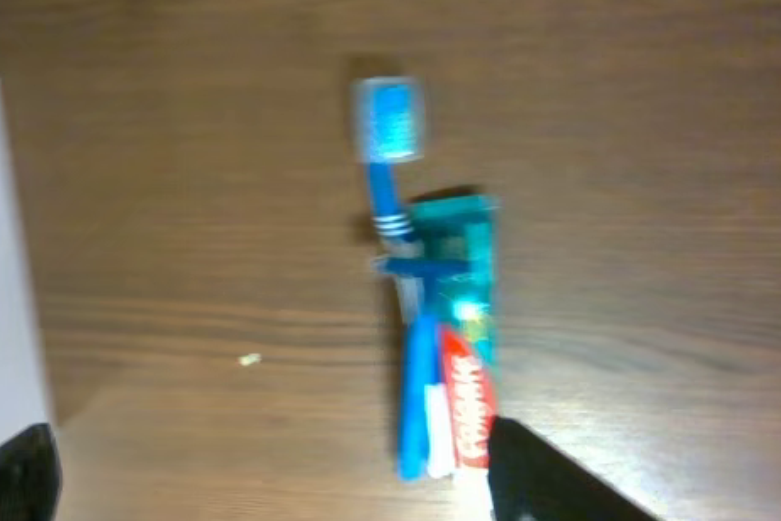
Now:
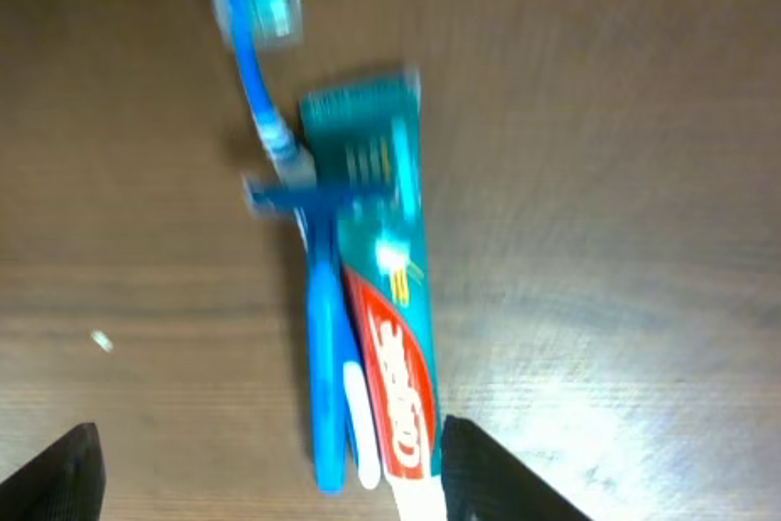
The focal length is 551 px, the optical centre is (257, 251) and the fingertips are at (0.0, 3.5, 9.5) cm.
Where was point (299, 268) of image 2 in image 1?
[401, 316]
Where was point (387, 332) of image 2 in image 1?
[464, 364]
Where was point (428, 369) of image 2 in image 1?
[493, 391]
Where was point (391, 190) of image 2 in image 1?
[476, 268]
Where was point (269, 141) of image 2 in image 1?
[390, 230]
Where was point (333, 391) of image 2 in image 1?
[421, 404]
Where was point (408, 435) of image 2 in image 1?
[475, 436]
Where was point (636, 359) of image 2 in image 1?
[634, 393]
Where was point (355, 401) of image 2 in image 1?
[434, 412]
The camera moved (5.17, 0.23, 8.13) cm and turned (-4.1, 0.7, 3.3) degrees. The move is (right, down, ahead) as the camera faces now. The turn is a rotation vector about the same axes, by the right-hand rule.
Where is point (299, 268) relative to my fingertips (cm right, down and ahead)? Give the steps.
Match in image 1: (401, 316)
Lens distortion: small
Without the rotation = (401, 316) rotated by (4.1, -0.7, -3.3) degrees = (395, 268)
Parallax in x = 395 − 299 = 96 px
Pixels from centre = 395 − 257 = 138 px
Depth = (focal length × move right − pixels from centre × move ahead) ÷ parallax = (551 × 5.17 − 138 × 8.13) ÷ 96 = (2848.67 − 1121.94) ÷ 96 = 1726.73 ÷ 96 = 18.0 cm
Right of the camera = (x − centre x) × depth ÷ focal length = (299 − 257) × 18.0 ÷ 551 = 1.4 cm
Down from the camera = (y − centre y) × depth ÷ focal length = (268 − 251) × 18.0 ÷ 551 = 0.6 cm
From the fingertips = (right, down, depth) − fingertips = (1.4, 0.6, 18.0) − (0.0, 3.5, 9.5) = (1.4, -2.9, 8.5) cm
Would the fingertips close on that exact spot? no
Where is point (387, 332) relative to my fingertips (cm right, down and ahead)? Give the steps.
Match in image 1: (464, 364)
Lens distortion: small
Without the rotation = (464, 364) rotated by (4.1, -0.7, -3.3) degrees = (459, 311)
Parallax in x = 459 − 387 = 72 px
Pixels from centre = 459 − 257 = 202 px
Depth = (focal length × move right − pixels from centre × move ahead) ÷ parallax = (551 × 5.17 − 202 × 8.13) ÷ 72 = (2848.67 − 1642.26) ÷ 72 = 1206.41 ÷ 72 = 16.8 cm
Right of the camera = (x − centre x) × depth ÷ focal length = (387 − 257) × 16.8 ÷ 551 = 4.0 cm
Down from the camera = (y − centre y) × depth ÷ focal length = (332 − 251) × 16.8 ÷ 551 = 2.5 cm
From the fingertips = (right, down, depth) − fingertips = (4.0, 2.5, 16.8) − (0.0, 3.5, 9.5) = (4.0, -1.0, 7.3) cm
Would the fingertips close on that exact spot? no
